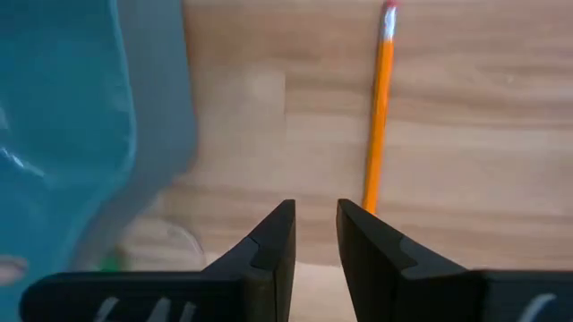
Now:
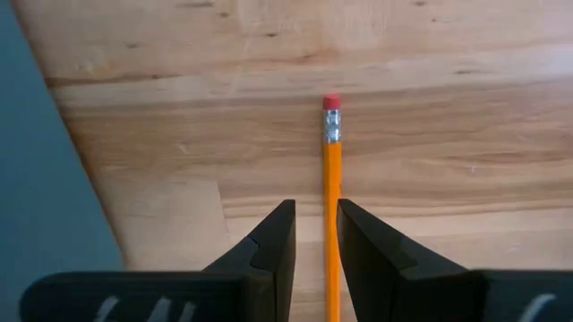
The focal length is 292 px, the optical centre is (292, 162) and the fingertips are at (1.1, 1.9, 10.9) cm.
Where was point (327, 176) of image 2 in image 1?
[378, 76]
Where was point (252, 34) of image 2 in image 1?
out of view
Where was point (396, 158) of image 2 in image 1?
[442, 63]
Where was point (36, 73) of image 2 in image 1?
out of view
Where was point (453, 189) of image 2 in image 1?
[489, 99]
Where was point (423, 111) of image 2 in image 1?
[475, 16]
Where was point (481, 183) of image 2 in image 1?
[514, 96]
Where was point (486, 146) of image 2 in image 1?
[525, 57]
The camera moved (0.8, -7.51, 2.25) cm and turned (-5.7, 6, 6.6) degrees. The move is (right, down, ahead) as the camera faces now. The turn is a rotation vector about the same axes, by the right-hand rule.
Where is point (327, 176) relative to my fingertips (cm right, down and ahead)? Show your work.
In image 1: (378, 76)
Lens distortion: small
Without the rotation = (378, 76) rotated by (5.7, -6, -6.6) degrees = (336, 38)
Parallax in y = 38 − 176 = -138 px
Pixels from centre = 38 − 162 = -124 px
Depth = (focal length × move down − pixels from centre × move ahead) ÷ parallax = (292 × (-7.51) − (-124) × 2.25) ÷ (-138) = (-2192.92 − (-279)) ÷ (-138) = -1913.92 ÷ (-138) = 13.9 cm
Right of the camera = (x − centre x) × depth ÷ focal length = (327 − 292) × 13.9 ÷ 292 = 1.7 cm
Down from the camera = (y − centre y) × depth ÷ focal length = (176 − 162) × 13.9 ÷ 292 = 0.7 cm
Offset = (right, down, depth) − fingertips = (1.7, 0.7, 13.9) − (1.1, 1.9, 10.9) = (0.6, -1.2, 3.0) cm
Between the fingers? no
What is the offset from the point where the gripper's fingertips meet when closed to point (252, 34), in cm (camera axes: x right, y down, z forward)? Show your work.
In image 1: out of view, so can't triangulate
Depth ≈ 11.5 cm
Right of the camera = (x − centre x) × depth ÷ focal length = (252 − 292) × 11.5 ÷ 292 = -1.6 cm
Down from the camera = (y − centre y) × depth ÷ focal length = (34 − 162) × 11.5 ÷ 292 = -5.0 cm
Offset = (right, down, depth) − fingertips = (-1.6, -5.0, 11.5) − (1.1, 1.9, 10.9) = (-2.7, -6.9, 0.6) cm
Between the fingers? no
